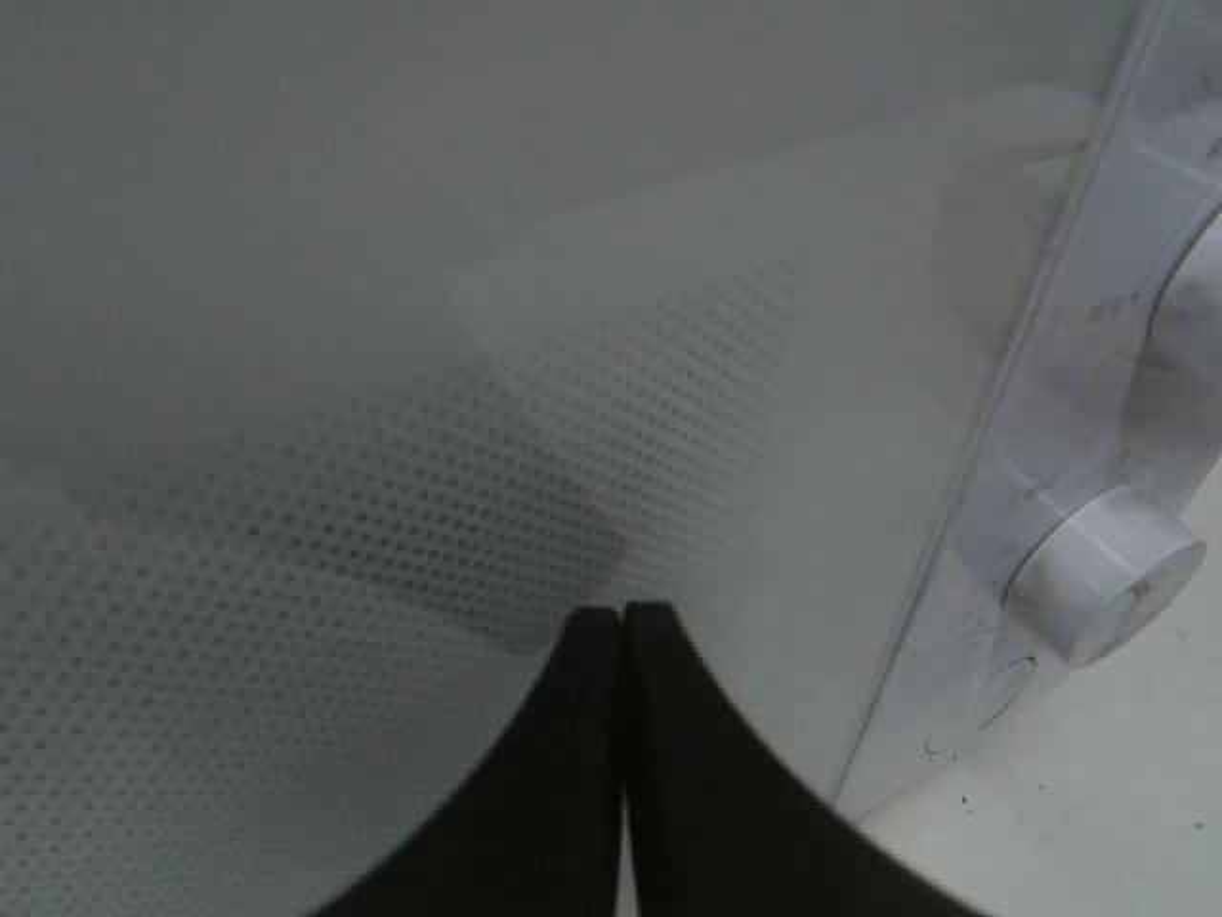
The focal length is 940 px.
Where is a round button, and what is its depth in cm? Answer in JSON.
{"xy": [1114, 564], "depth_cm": 21.8}
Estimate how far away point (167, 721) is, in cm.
10.4
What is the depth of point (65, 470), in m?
0.085
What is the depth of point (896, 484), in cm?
17.5
